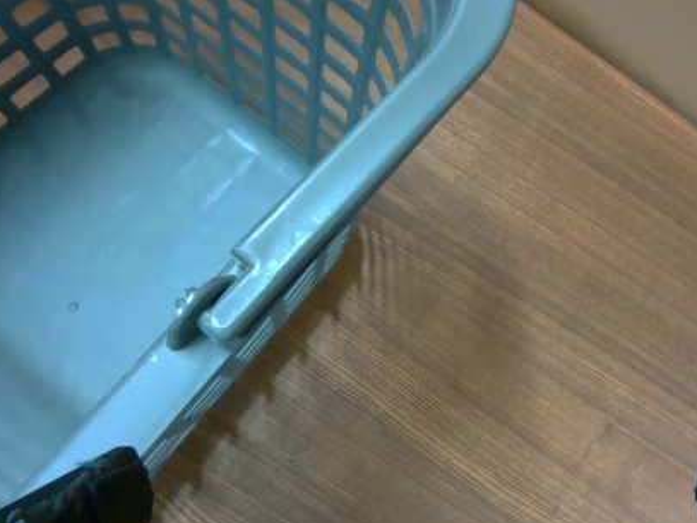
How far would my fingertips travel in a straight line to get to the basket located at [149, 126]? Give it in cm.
Around 39.7 centimetres
